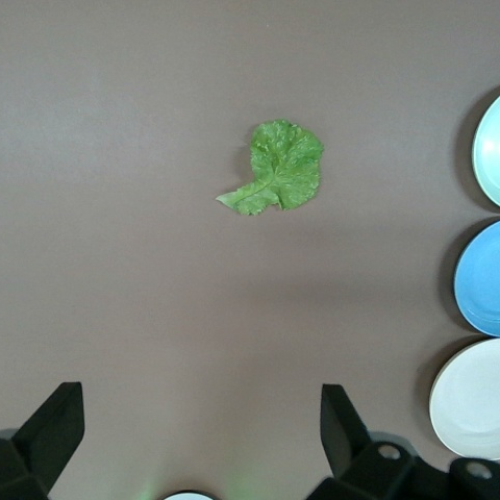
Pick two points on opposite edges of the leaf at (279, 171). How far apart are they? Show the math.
Real size ≈ 14.0 cm
Endpoints: (256, 213), (303, 129)
Apparent size = √((303 - 256)² + (213 - 129)²) = 96 px
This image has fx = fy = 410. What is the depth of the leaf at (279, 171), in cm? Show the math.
Distance from the camera = focal length × real size / apparent size = 410 × 14.0 / 96 = 59.8 cm
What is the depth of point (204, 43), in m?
0.569
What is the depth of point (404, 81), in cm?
58.9
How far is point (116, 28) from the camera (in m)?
0.561
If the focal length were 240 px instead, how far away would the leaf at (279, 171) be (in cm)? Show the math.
Distance from the camera = focal length × real size / apparent size = 240 × 14.0 / 96 = 35.0 cm
